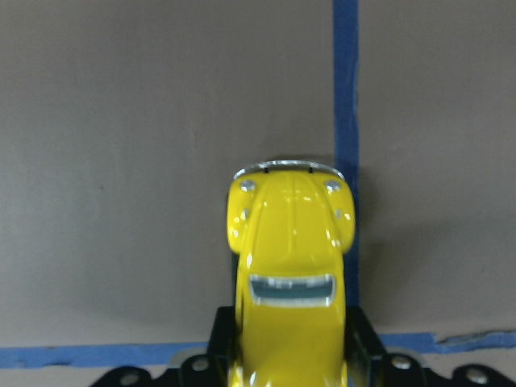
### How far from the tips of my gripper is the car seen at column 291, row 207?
6 centimetres

